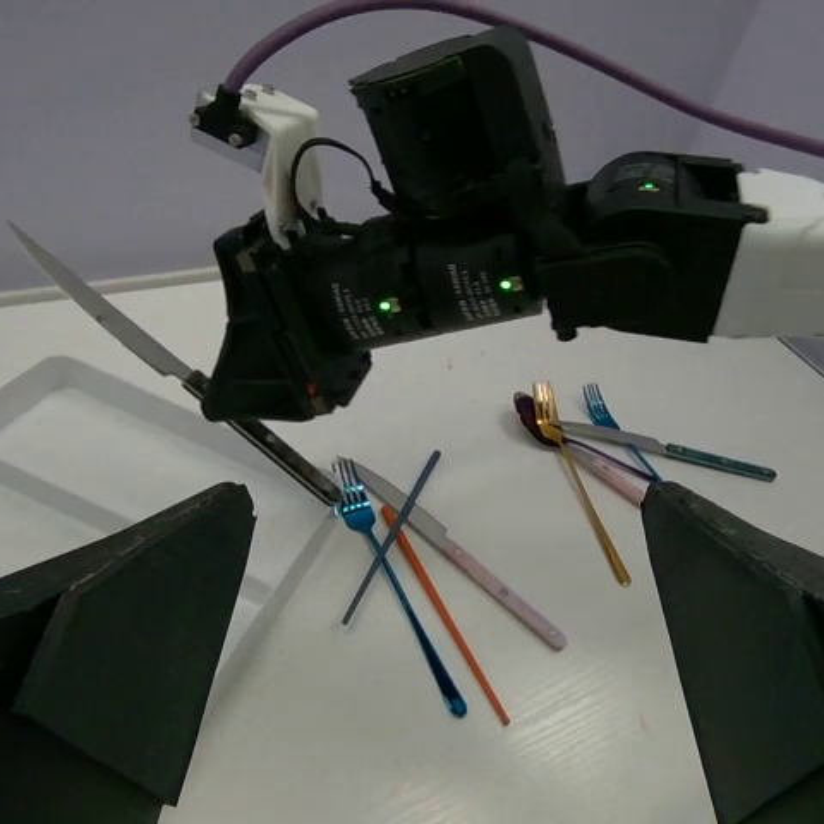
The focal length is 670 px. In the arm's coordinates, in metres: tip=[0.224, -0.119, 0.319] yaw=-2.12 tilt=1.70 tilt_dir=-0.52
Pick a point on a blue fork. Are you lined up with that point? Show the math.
Blue fork: at (354, 507)
Spot straight below the gripper: below the image
Gap right in the image ≈ -0.021 m
Gap up in the image ≈ 0.240 m
Image right, in the arm's axes = (cos(yaw), sin(yaw)) = (cos(-2.12), sin(-2.12)) = (-0.522, -0.853)
Image up, in the arm's axes = (-sin(yaw), cos(yaw)) = (0.853, -0.522)
Move = gap right × image right + gap up × image up = -0.021 × (-0.522, -0.853) + 0.240 × (0.853, -0.522) = (0.216, -0.107) m
New position = tip + move = (0.224, -0.119) + (0.216, -0.107) = (0.440, -0.226) m
Distance to move = √(0.216² + (-0.107)²) = 0.241 m
Lined up (within 0.02 m)? 0.241 ≥ 0.02, so no
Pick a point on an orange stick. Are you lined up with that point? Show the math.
Orange stick: at (388, 514)
Spot straight below the gripper: below the image
Gap right in the image ≈ 0.005 m
Gap up in the image ≈ 0.240 m
Image right, in the arm's axes = (cos(yaw), sin(yaw)) = (cos(-2.12), sin(-2.12)) = (-0.522, -0.853)
Image up, in the arm's axes = (-sin(yaw), cos(yaw)) = (0.853, -0.522)
Move = gap right × image right + gap up × image up = 0.005 × (-0.522, -0.853) + 0.240 × (0.853, -0.522) = (0.202, -0.130) m
New position = tip + move = (0.224, -0.119) + (0.202, -0.130) = (0.426, -0.249) m
Distance to move = √(0.202² + (-0.130)²) = 0.240 m
Lined up (within 0.02 m)? 0.240 ≥ 0.02, so no
